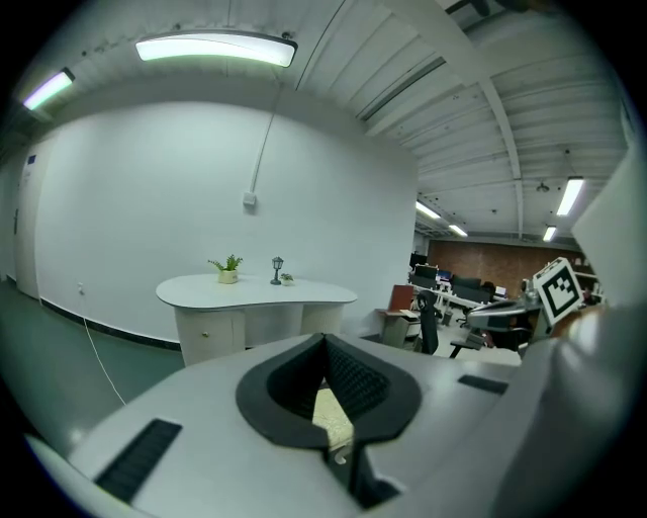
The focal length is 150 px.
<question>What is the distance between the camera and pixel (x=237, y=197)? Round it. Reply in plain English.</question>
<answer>Relative to the camera, pixel (x=237, y=197) sits at a depth of 3 ft.</answer>
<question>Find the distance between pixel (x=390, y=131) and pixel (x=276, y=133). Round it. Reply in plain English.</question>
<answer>Pixel (x=390, y=131) and pixel (x=276, y=133) are 5 ft apart.</answer>
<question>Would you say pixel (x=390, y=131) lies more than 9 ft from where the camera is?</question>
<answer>No.</answer>
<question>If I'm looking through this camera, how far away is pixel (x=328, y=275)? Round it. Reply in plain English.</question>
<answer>Pixel (x=328, y=275) has a depth from the camera of 5 ft.</answer>
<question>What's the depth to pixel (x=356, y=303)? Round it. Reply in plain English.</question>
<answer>The camera sees pixel (x=356, y=303) at a depth of 5 ft.</answer>
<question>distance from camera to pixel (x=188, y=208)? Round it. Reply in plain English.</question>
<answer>The depth at pixel (x=188, y=208) is 3 ft.</answer>
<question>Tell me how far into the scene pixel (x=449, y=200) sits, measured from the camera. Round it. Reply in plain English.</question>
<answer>Pixel (x=449, y=200) is at a depth of 10 ft.</answer>
